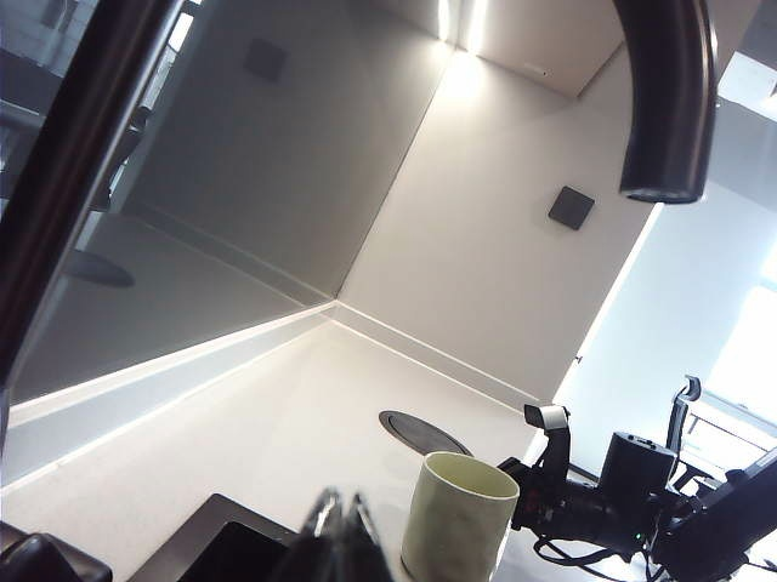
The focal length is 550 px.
Input: How far apart are the fingertips and the mug (inches)? Round it.
Output: 15in
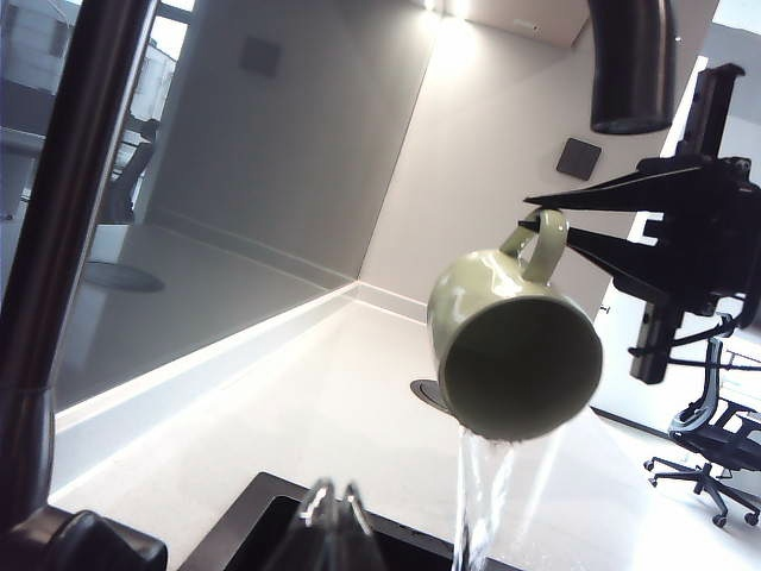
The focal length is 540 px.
Input: How far apart are the fingertips and the round metal cover seen at [117, 276] (inches)? Round it.
Output: 15in
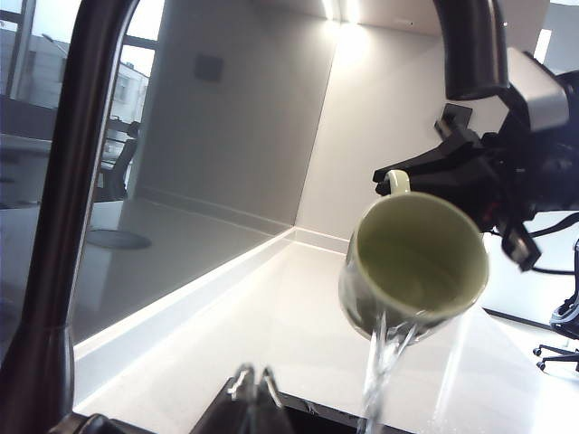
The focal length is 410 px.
Input: How far apart are the fingertips and the mug (inches)? Round it.
Output: 10in
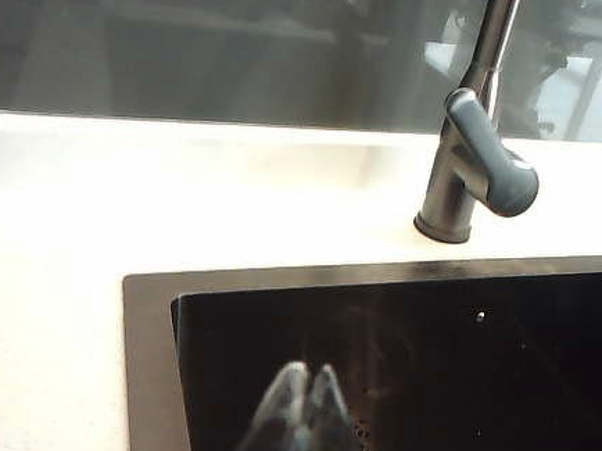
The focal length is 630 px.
Input: How far apart are the fingertips and the faucet seen at [475, 169] (inches)? Round it.
Output: 14in
